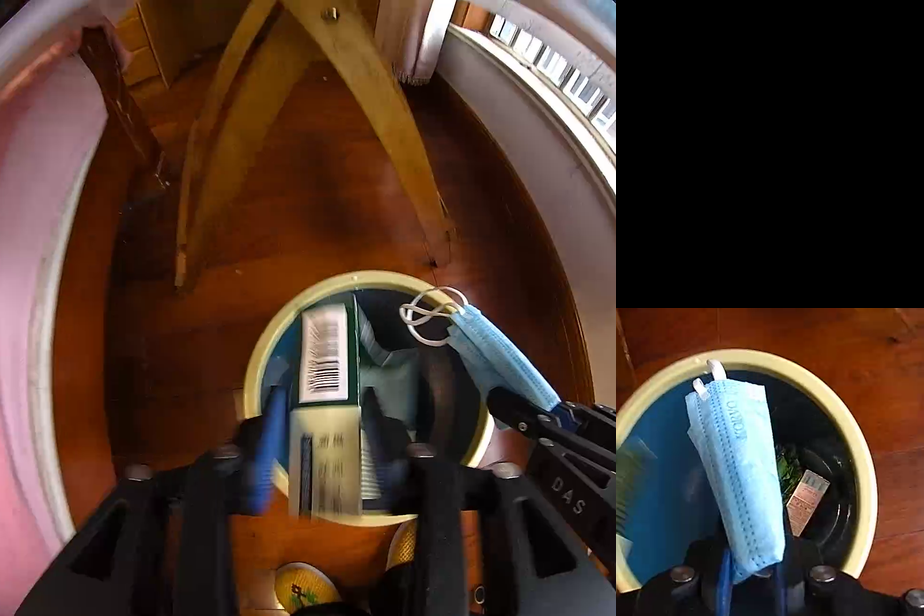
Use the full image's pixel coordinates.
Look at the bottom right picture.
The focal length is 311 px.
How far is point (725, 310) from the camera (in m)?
0.546
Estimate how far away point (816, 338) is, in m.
0.485
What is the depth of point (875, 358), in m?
0.451
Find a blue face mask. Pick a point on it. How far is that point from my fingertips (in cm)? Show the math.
Where the fingertips would meet: pixel (756, 514), depth ~ 12.9 cm
Blue face mask: pixel (738, 465), depth ~ 10.0 cm
Ahead = object depth - fingertip depth = 10.0 - 12.9 = -2.9 cm
Right of the fingertips ~ -0.6 cm
Down from the fingertips ~ -2.5 cm
Distance = sqrt(ahead**2 + right**2 + down**2) = sqrt((-2.9)**2 + (-0.6)**2 + (-2.5)**2) = 3.9 cm
